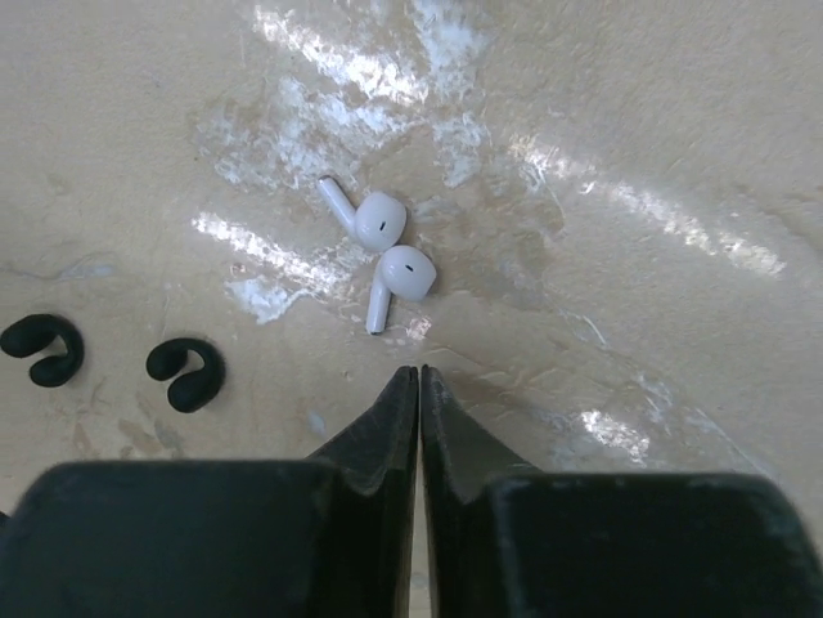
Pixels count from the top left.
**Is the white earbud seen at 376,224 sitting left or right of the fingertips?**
left

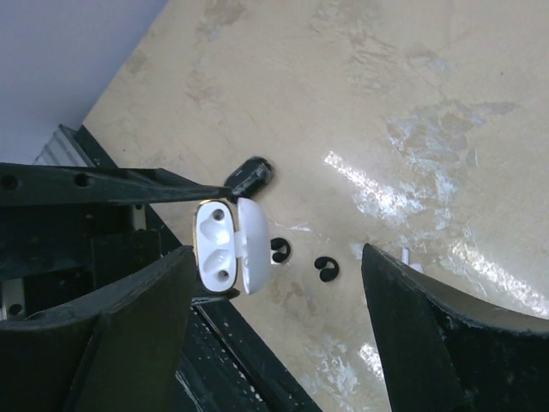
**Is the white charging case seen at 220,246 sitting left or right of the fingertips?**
left

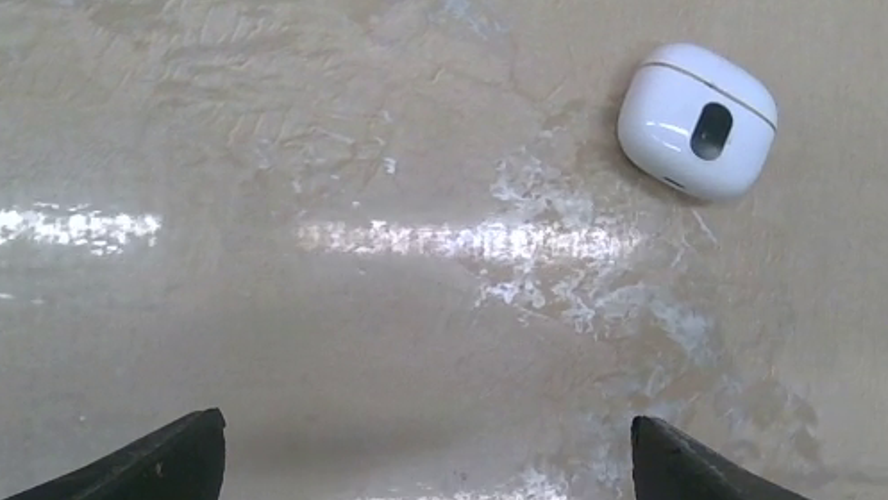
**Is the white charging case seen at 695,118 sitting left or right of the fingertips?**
right

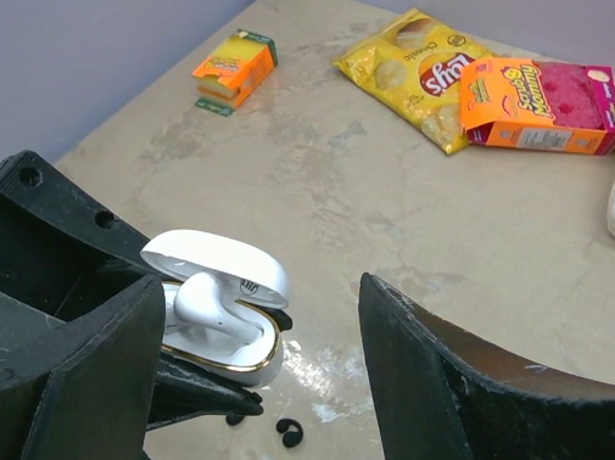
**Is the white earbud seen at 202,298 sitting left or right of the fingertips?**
left

